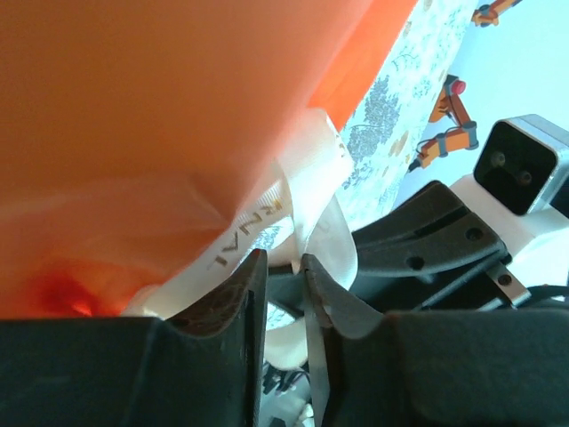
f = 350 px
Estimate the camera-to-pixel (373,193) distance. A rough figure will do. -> 54 cm
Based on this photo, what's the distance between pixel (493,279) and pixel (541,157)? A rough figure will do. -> 6 cm
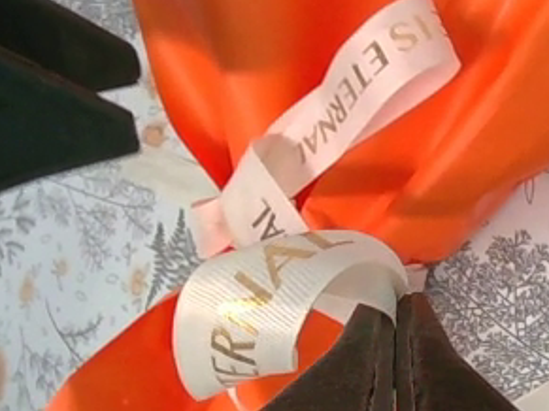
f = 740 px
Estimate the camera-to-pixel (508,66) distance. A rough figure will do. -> 22 cm
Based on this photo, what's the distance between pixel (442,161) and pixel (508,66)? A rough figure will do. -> 4 cm
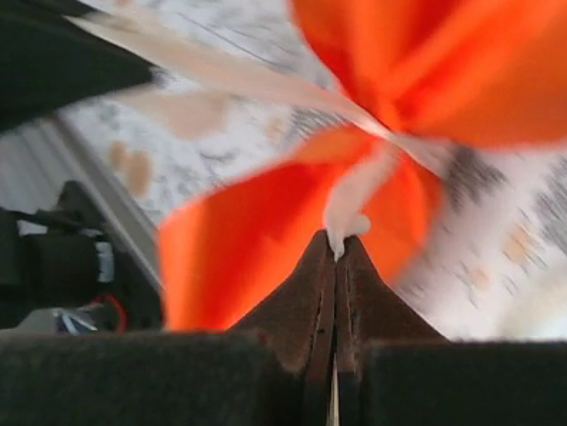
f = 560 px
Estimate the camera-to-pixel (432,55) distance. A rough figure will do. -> 22 cm
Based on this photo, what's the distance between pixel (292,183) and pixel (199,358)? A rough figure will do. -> 25 cm
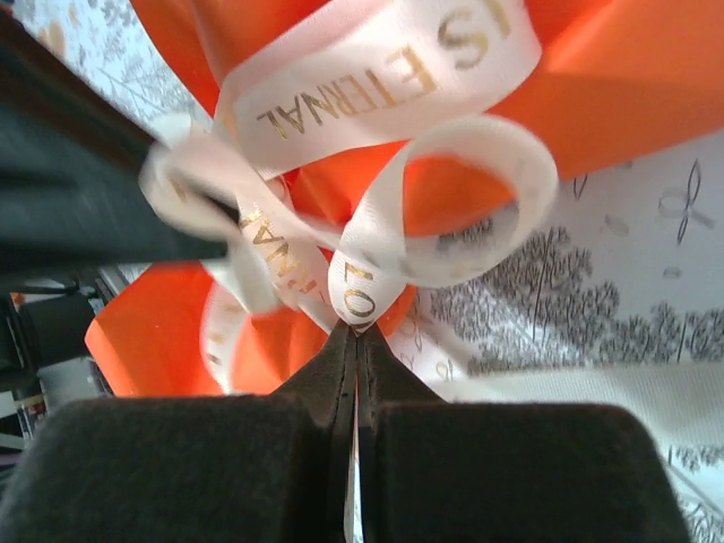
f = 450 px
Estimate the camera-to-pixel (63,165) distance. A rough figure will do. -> 9 cm
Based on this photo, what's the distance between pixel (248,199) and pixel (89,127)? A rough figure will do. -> 4 cm
